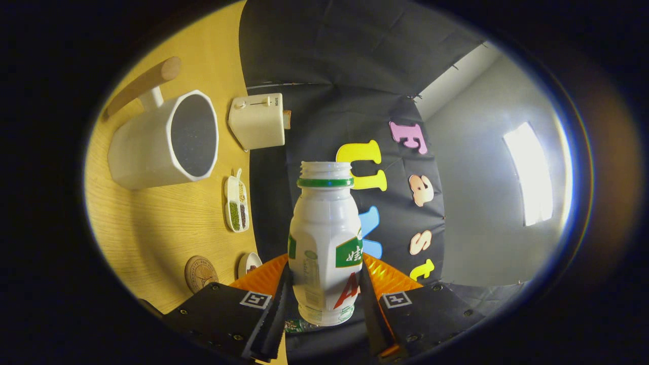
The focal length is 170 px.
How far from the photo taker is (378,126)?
110.4 centimetres

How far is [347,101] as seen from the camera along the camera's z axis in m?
1.060

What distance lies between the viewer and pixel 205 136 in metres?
0.141

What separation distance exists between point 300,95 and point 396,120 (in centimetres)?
78.6

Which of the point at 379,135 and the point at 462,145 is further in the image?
the point at 462,145

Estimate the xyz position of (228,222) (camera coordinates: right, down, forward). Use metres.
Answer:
(-0.287, 0.109, 0.406)

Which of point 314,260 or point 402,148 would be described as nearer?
point 314,260

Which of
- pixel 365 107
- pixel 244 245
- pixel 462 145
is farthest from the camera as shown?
pixel 462 145

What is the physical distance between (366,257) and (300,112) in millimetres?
1062

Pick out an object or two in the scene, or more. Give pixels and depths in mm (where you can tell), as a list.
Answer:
- wooden handle (144,83)
- bottle (325,243): 91 mm
- little round dish (249,263): 430 mm
- wooden table (152,223)
- round coaster (201,273): 189 mm
- white cup (161,139)

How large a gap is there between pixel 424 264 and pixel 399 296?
127.8 cm

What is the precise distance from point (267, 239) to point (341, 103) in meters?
1.105

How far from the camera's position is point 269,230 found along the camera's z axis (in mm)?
776

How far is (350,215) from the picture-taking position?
0.100 m

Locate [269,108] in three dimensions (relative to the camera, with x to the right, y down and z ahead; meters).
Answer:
(-0.212, -0.334, 0.507)

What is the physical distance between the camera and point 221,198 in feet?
1.327

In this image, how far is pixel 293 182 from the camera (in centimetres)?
85.5

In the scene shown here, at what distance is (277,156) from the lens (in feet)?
2.826
